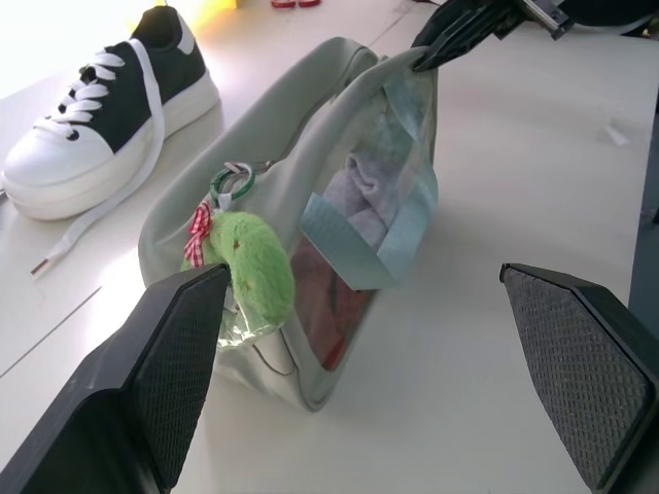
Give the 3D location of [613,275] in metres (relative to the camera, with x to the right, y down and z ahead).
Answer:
(0.230, 0.021, 0.329)

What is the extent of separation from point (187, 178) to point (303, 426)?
164 millimetres

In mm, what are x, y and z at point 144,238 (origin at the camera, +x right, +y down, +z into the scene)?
(-84, -5, 184)

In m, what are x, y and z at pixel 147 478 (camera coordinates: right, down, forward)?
(-0.029, 0.037, 0.065)

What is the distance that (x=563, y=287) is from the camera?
0.078m

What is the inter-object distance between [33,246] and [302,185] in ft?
1.055

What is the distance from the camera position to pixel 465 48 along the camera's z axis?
266 mm

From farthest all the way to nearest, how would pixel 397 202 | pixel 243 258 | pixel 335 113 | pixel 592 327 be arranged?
1. pixel 397 202
2. pixel 335 113
3. pixel 243 258
4. pixel 592 327

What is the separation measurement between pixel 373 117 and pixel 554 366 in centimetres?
18.6

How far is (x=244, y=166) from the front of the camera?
0.191 m

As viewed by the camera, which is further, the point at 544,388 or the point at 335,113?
the point at 335,113

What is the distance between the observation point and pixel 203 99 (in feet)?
1.590

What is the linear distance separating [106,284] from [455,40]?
0.323m

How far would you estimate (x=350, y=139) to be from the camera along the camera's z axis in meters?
0.216

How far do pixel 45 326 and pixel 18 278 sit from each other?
7.1 centimetres

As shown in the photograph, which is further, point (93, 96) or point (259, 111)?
point (93, 96)

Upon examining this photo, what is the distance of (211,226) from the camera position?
0.164 metres

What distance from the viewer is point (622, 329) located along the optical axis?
6.6 cm

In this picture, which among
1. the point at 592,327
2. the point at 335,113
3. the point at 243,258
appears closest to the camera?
the point at 592,327

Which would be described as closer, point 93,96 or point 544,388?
point 544,388

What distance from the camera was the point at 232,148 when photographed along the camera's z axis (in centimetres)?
21.8

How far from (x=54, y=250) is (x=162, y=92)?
0.191 m

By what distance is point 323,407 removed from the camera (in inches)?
10.23
